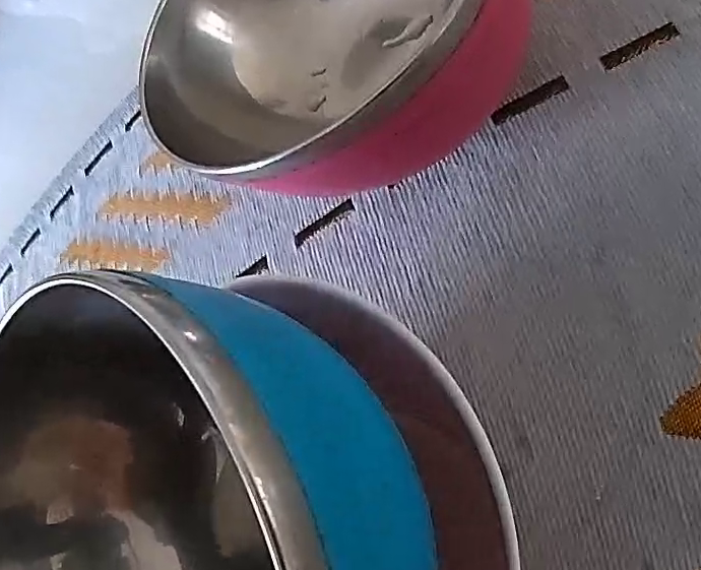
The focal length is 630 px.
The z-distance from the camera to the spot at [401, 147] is 5.9 in.
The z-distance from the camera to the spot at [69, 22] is 15.6 in.
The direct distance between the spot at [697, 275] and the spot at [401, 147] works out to 3.1 in.
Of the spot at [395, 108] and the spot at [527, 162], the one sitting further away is the spot at [527, 162].
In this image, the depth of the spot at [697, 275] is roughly 5.6 in.
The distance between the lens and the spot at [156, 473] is 6.0 in.
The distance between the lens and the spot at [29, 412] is 5.6 in.
